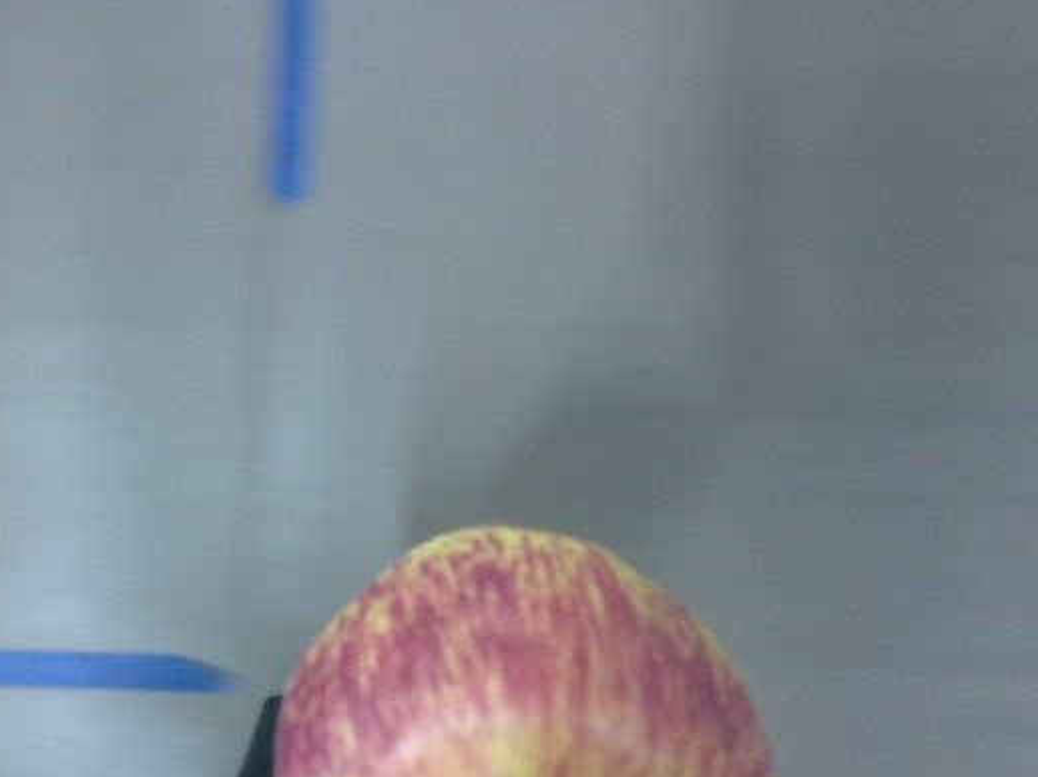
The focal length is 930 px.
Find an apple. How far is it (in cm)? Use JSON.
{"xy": [519, 739], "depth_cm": 9.2}
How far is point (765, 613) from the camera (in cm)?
21.4
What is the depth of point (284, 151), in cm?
21.0
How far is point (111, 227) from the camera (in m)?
0.213
